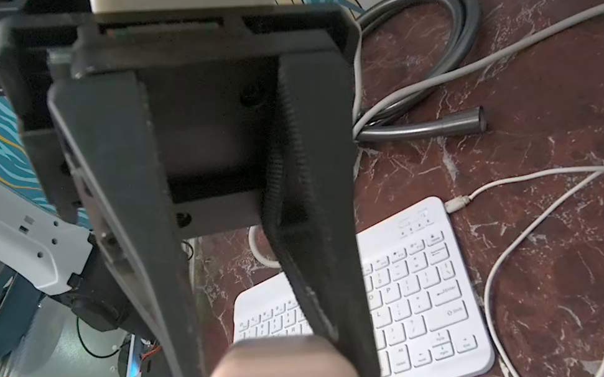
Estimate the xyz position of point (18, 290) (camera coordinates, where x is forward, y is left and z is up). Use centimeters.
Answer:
(84.8, 60.4, -20.4)

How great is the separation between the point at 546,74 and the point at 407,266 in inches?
7.79

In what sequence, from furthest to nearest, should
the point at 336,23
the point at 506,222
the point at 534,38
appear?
the point at 534,38, the point at 506,222, the point at 336,23

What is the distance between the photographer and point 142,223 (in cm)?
8.6

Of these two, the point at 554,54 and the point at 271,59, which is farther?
the point at 554,54

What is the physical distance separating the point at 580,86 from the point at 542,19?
0.329 feet

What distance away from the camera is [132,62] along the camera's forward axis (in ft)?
0.338

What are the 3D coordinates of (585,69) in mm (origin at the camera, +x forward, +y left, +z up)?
(363, -230, 88)

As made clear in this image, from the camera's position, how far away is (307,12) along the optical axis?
13.3 cm

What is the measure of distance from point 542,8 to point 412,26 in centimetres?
15.8

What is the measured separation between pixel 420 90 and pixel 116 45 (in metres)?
0.379

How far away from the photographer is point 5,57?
10.3 centimetres

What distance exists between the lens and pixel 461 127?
38.7 centimetres

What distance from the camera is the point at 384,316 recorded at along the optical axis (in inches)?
13.43

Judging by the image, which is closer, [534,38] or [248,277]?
[534,38]

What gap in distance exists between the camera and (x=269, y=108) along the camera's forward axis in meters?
0.127

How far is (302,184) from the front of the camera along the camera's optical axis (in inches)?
4.13

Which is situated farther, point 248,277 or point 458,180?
point 248,277

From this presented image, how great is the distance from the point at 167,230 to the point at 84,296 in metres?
0.395

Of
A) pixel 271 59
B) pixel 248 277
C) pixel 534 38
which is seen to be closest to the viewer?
pixel 271 59

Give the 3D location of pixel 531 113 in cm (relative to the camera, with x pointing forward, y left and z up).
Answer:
(37.1, -19.3, 5.7)

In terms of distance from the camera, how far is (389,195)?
1.385ft

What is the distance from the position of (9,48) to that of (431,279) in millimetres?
306
